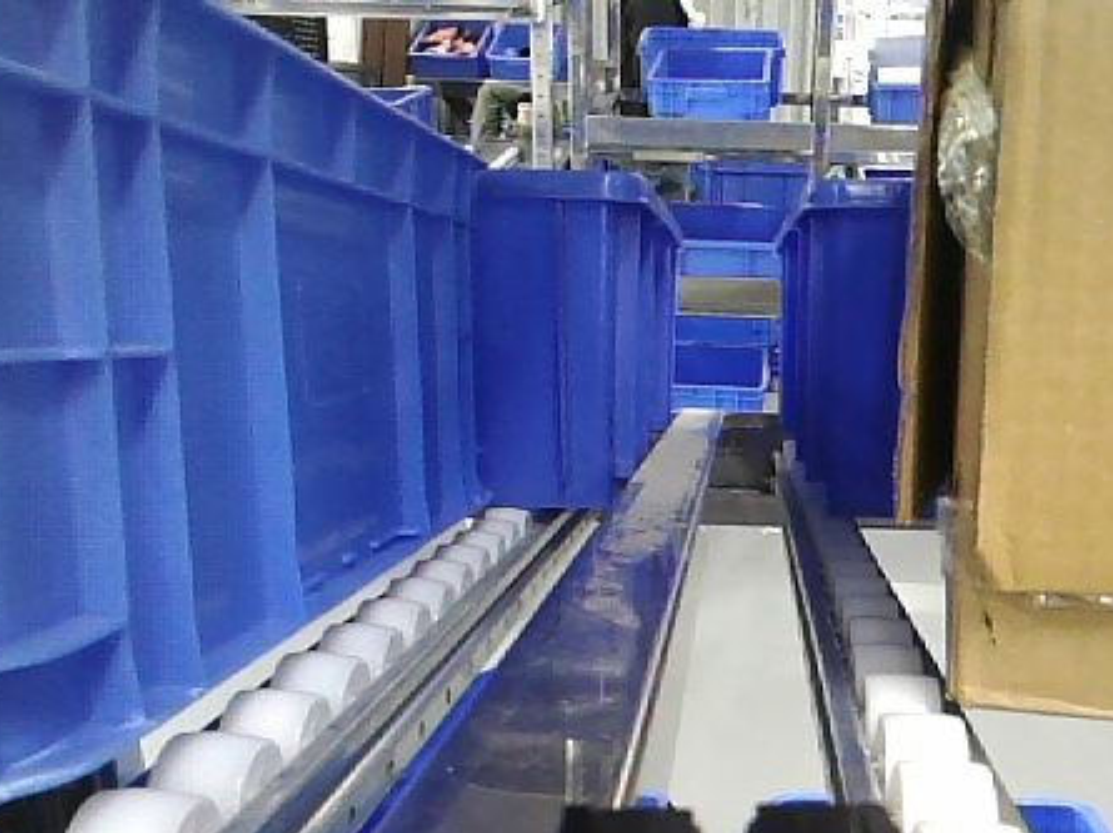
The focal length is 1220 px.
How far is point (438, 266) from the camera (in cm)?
52.8
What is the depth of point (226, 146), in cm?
29.9
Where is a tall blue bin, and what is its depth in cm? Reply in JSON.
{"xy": [576, 248], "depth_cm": 61.1}
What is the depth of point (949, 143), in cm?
30.9
